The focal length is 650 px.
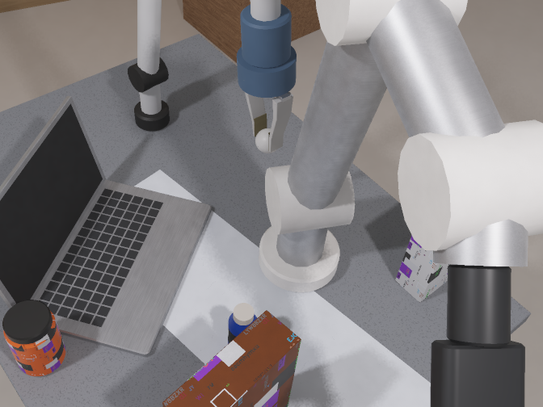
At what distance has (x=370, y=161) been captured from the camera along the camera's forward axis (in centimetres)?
252.4

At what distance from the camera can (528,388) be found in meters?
1.938

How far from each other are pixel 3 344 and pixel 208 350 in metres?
0.305

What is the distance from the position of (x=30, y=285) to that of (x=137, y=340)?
7.42 inches

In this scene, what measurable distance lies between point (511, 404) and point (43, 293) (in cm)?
72.8

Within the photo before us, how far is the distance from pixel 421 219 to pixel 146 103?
80.4 cm

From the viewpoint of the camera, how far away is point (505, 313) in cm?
54.9

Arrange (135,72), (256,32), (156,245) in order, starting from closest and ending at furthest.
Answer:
(256,32) → (156,245) → (135,72)

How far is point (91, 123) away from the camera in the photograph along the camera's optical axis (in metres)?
1.297

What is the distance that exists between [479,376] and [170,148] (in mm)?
847

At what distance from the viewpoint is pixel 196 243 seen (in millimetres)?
1109

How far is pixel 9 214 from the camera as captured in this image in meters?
0.930

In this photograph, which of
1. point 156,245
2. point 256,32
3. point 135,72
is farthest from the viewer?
point 135,72

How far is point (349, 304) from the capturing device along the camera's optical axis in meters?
1.058

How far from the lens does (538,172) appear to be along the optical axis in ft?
1.743

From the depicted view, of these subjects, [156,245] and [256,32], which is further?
[156,245]

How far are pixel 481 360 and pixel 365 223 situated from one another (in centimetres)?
63.2

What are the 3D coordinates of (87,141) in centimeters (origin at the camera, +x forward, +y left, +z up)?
(111.3, 31.5, 10.6)

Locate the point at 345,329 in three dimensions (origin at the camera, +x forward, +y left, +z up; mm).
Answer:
(1027, -117, -198)

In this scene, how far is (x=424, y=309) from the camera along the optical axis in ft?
3.480

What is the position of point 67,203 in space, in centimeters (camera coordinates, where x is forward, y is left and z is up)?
(107.1, 33.7, 0.1)

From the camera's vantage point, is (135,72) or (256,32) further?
(135,72)
